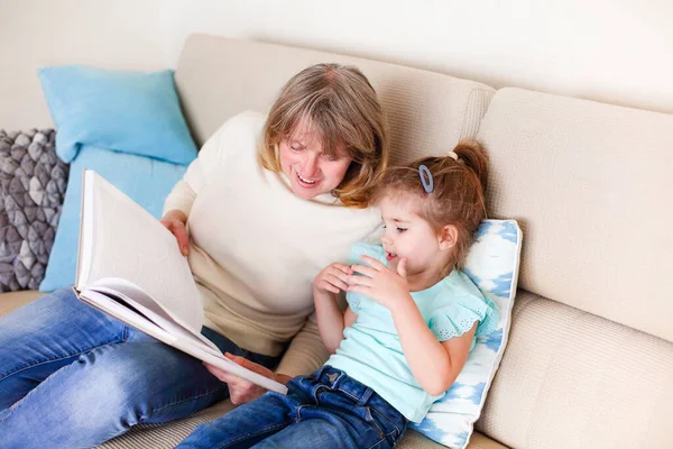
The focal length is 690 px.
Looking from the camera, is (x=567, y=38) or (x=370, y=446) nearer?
(x=370, y=446)

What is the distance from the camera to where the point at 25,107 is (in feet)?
7.48

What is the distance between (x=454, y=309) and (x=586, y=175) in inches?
13.9

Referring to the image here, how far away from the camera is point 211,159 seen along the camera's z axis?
1693 mm

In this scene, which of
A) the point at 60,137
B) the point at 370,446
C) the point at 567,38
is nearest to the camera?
the point at 370,446

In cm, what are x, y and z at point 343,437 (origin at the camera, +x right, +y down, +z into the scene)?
(1, 37, 119)

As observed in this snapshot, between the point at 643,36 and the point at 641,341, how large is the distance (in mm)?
615

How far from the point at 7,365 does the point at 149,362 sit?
29 centimetres

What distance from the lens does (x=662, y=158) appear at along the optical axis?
121 centimetres

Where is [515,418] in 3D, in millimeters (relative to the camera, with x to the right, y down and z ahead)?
(358, 387, 1374)

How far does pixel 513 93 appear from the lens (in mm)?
1445

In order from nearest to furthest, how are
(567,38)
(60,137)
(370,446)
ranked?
(370,446) → (567,38) → (60,137)

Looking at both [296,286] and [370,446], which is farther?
[296,286]

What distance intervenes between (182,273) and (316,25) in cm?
101

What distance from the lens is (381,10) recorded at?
1.88m

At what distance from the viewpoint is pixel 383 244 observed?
1438 millimetres

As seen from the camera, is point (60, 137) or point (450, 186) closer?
point (450, 186)

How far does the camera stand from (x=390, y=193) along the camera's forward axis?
1.36 metres

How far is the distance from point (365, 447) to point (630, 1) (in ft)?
3.38

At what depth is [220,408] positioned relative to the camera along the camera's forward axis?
1461 millimetres

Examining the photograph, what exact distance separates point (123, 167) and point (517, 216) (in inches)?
44.3

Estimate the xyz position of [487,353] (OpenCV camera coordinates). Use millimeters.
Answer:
(302, 257, 1376)

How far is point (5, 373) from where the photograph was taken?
1359mm
